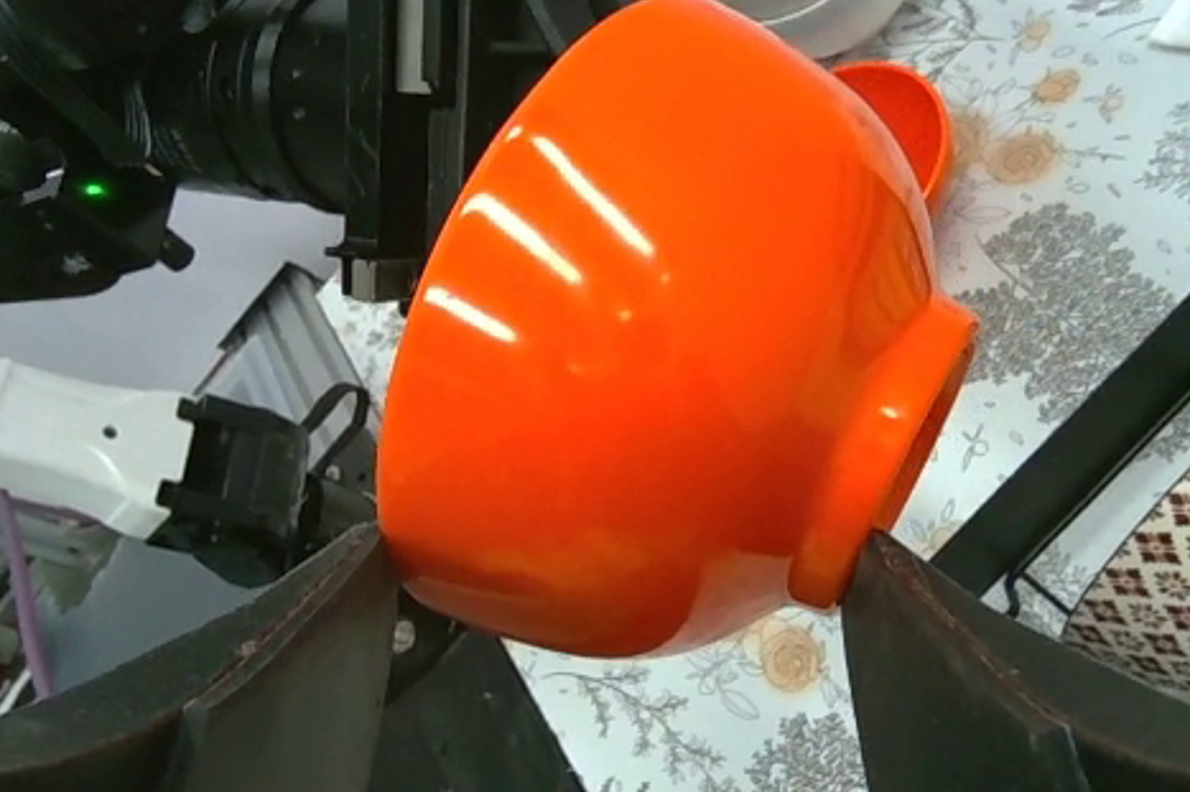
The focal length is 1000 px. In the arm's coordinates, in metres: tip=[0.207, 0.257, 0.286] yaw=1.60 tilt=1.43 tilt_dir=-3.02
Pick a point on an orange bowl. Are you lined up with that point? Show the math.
Orange bowl: at (686, 350)
Going straight down, the gripper lands at: (623, 547)
Gap right in the image ≈ 0.030 m
Gap up in the image ≈ 0.006 m
Image right, in the arm's axes = (cos(yaw), sin(yaw)) = (cos(1.60), sin(1.60)) = (-0.029, 1.000)
Image up, in the arm's axes = (-sin(yaw), cos(yaw)) = (-1.000, -0.029)
Move = gap right × image right + gap up × image up = 0.030 × (-0.029, 1.000) + 0.006 × (-1.000, -0.029) = (-0.007, 0.030) m
Target = tip + move = (0.207, 0.257) + (-0.007, 0.030) = (0.200, 0.287) m
Distance to move = √((-0.007)² + 0.030²) = 0.031 m
Lined up (within 0.02 m)? 0.031 ≥ 0.02, so no
